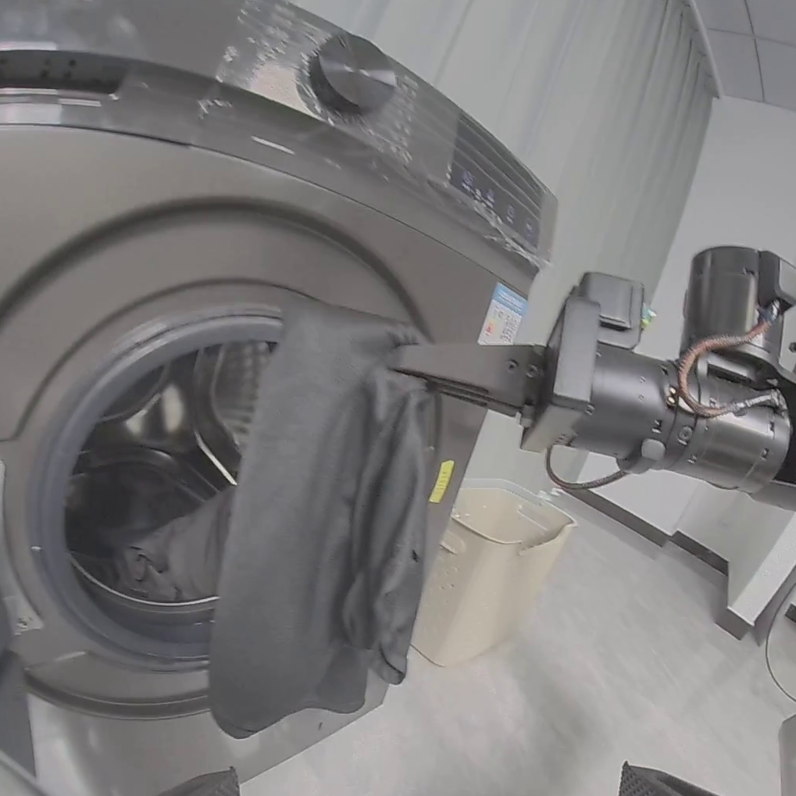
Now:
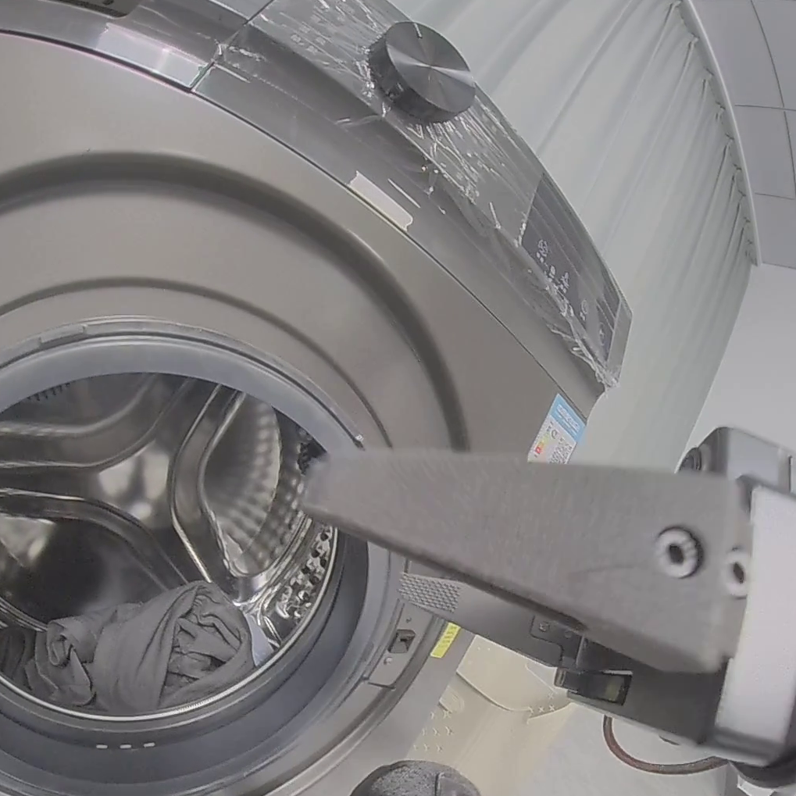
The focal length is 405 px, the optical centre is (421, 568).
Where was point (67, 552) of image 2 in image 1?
[105, 494]
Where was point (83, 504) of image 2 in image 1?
[120, 448]
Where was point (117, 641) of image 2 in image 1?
[183, 547]
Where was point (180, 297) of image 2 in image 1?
[214, 289]
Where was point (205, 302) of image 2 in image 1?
[231, 288]
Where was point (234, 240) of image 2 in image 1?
[241, 240]
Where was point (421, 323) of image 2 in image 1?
[381, 261]
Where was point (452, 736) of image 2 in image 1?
[459, 575]
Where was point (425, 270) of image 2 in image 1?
[377, 223]
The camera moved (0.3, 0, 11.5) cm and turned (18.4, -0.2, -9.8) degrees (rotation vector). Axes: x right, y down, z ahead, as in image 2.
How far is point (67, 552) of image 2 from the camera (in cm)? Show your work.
In image 1: (105, 494)
Lens distortion: too large to triangulate
Estimated depth ≈ 39.2 cm
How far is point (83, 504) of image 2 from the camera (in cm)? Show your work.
In image 1: (120, 448)
Lens distortion: too large to triangulate
Estimated depth ≈ 37.2 cm
